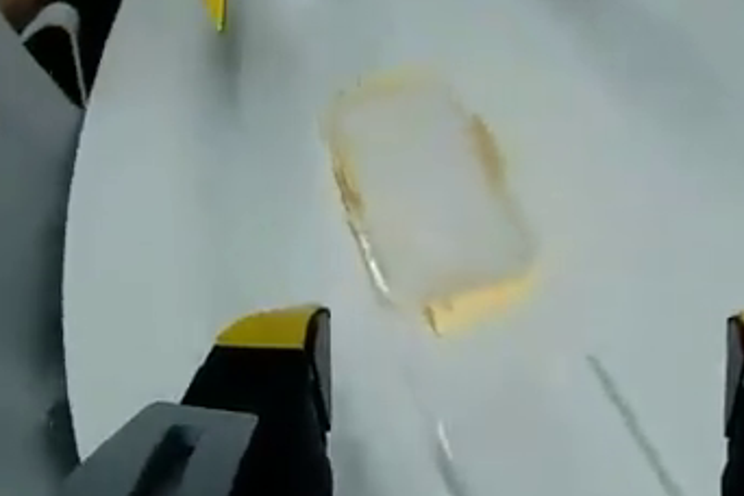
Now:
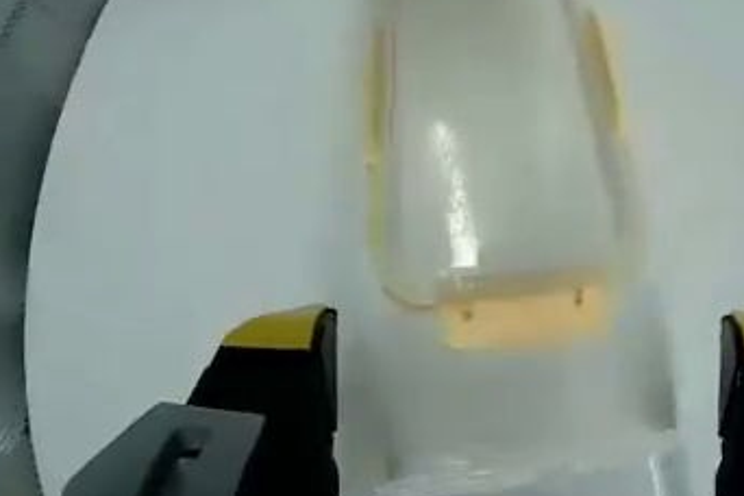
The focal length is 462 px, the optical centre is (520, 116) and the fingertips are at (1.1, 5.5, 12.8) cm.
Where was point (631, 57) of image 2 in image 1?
[508, 140]
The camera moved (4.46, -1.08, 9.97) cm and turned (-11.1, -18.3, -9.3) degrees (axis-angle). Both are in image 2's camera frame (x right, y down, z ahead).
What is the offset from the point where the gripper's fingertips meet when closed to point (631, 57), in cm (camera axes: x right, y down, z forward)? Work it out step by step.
Same point in image 1: (508, 140)
Lens distortion: too large to triangulate
Estimated depth ≈ 23.6 cm
Right of the camera ≈ 5.9 cm
Down from the camera ≈ -3.1 cm
Offset = (right, down, depth) - fingertips = (5.9, -3.1, 23.6) - (1.1, 5.5, 12.8) = (4.8, -8.6, 10.8) cm
Would closing now pinch that exact spot? no
